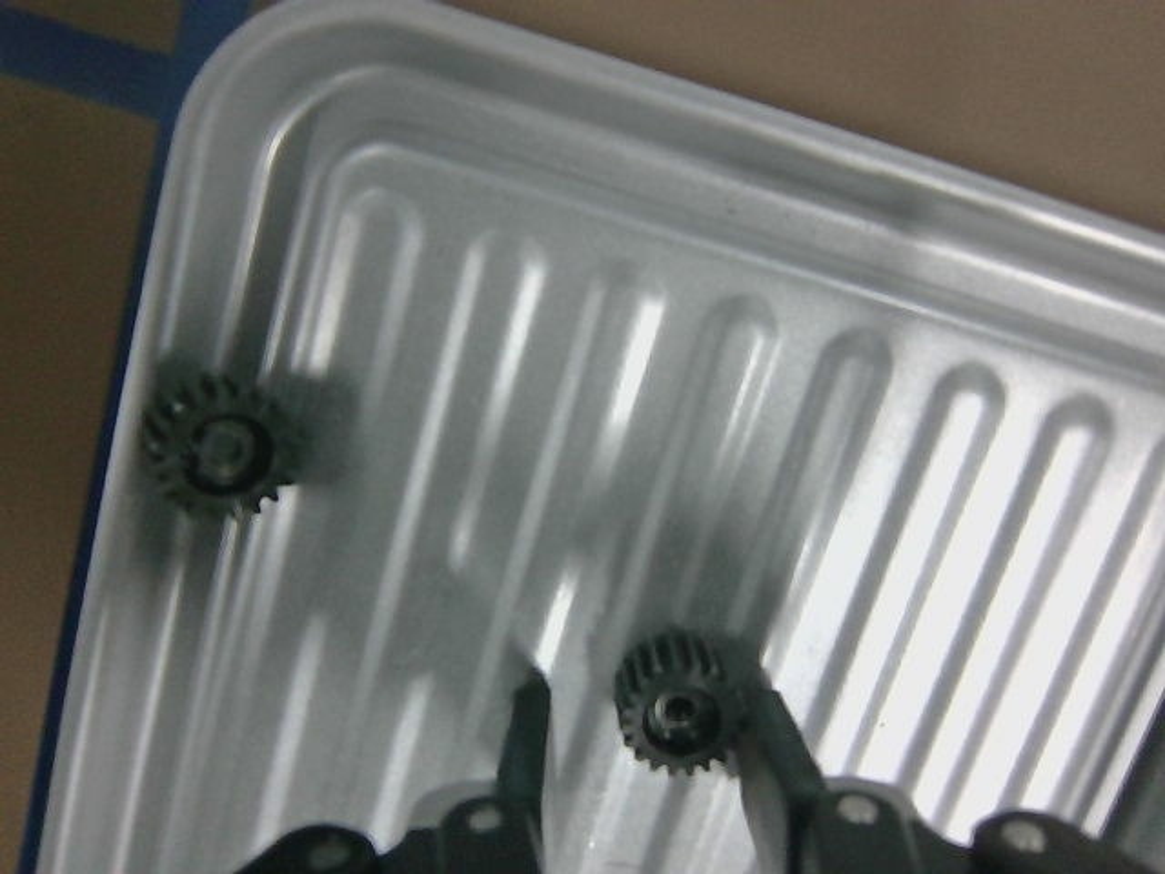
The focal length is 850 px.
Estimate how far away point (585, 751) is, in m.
0.16
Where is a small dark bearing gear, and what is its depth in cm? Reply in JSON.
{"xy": [678, 700], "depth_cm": 14.4}
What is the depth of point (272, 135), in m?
0.13
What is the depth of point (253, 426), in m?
0.13
